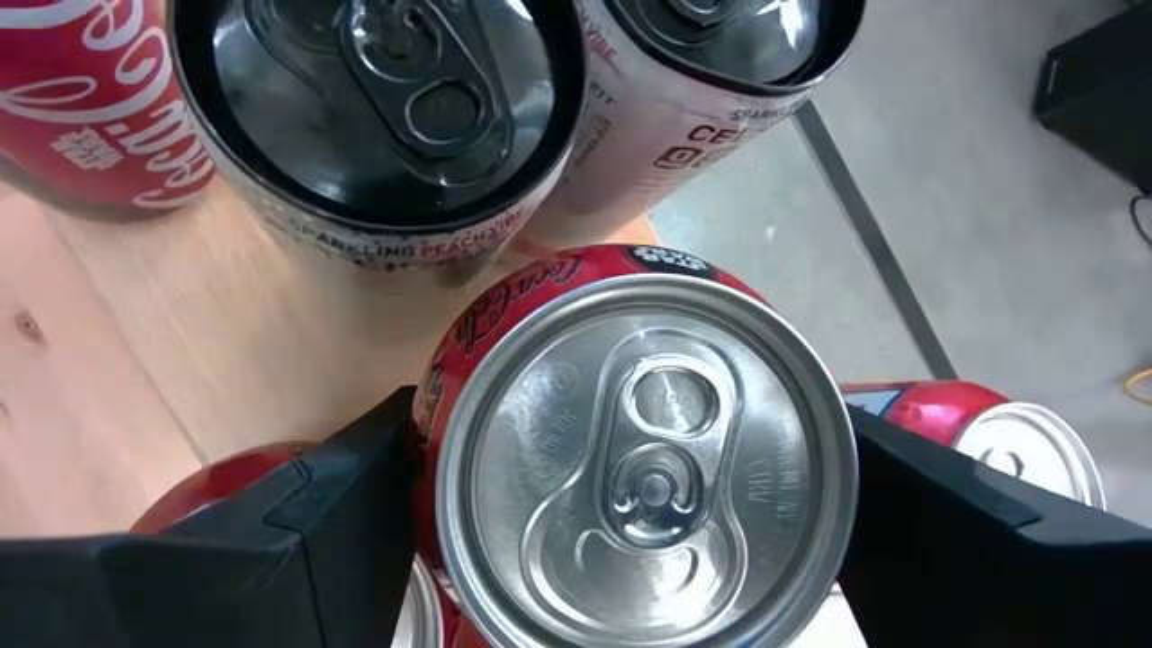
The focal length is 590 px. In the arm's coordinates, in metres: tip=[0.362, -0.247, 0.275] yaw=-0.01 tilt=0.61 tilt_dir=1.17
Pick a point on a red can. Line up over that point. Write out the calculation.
Red can: pixel (641, 458)
Spot straight below the gripper: (628, 419)
Offset right in the image ≈ -0.011 m (as if seen from straight overhead; perspective puts the point's pixel right of the landing spot)
Offset up in the image ≈ -0.006 m
Image right, in the arm's axes = (cos(yaw), sin(yaw)) = (cos(-0.01), sin(-0.01)) = (1.000, -0.010)
Image up, in the arm's axes = (-sin(yaw), cos(yaw)) = (0.010, 1.000)
Move = offset right × image right + offset up × image up = -0.011 × (1.000, -0.010) + (-0.006) × (0.010, 1.000) = (-0.011, -0.006) m
Goal = tip + move = (0.362, -0.247) + (-0.011, -0.006) = (0.351, -0.253) m
Length of the move = √((-0.011)² + (-0.006)²) = 0.013 m
Lined up already (within 0.02 m)? 0.013 < 0.02, so yes
